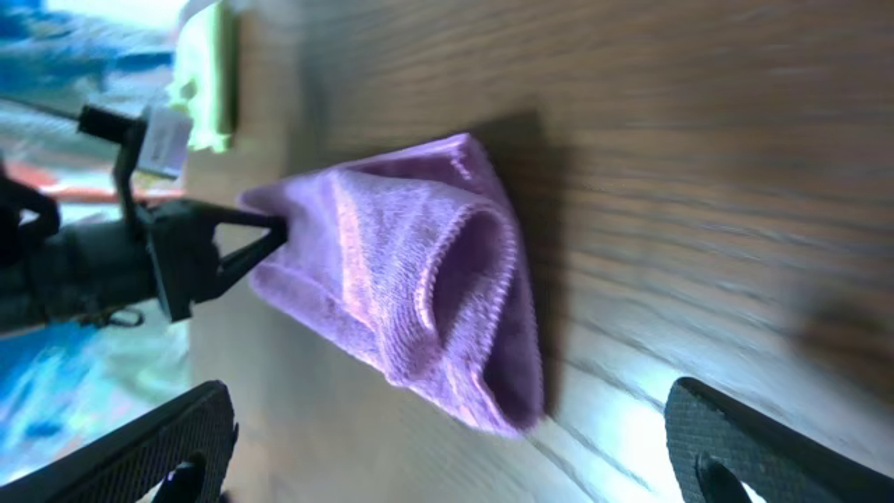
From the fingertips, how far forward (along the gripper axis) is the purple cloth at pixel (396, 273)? 0.07 meters.
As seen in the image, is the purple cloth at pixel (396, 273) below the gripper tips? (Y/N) N.
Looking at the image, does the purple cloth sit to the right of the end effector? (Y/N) N.
